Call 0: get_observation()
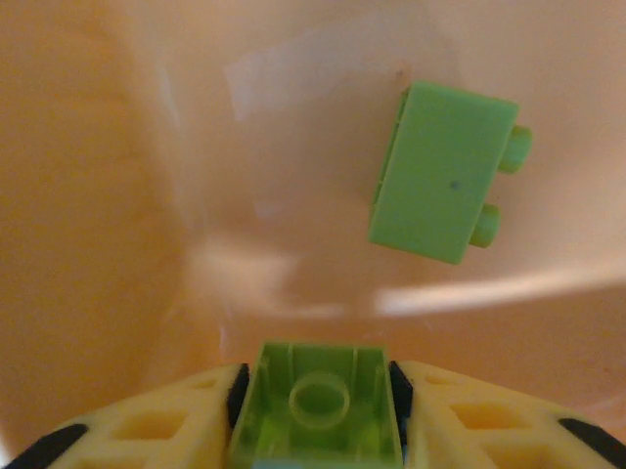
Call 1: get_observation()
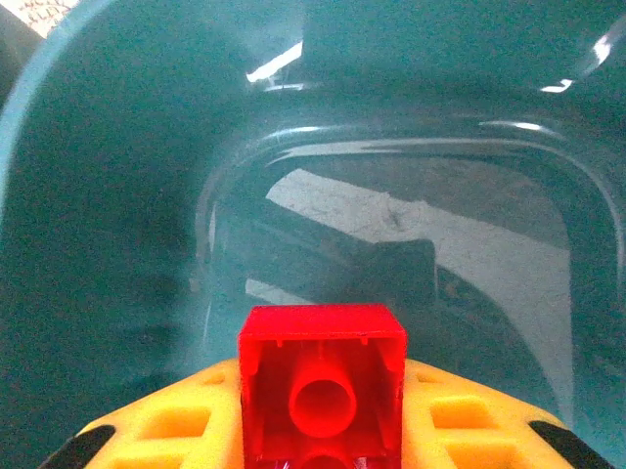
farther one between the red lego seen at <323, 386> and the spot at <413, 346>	The spot at <413, 346>.
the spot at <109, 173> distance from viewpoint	9.3 cm.
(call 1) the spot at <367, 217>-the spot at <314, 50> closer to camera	The spot at <314, 50>.
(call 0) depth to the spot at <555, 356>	11.0 cm.
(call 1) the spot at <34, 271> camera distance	7.8 cm.
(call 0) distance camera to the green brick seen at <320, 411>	8.5 cm.
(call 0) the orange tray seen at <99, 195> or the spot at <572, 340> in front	The orange tray seen at <99, 195>.
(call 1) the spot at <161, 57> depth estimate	8.5 cm.
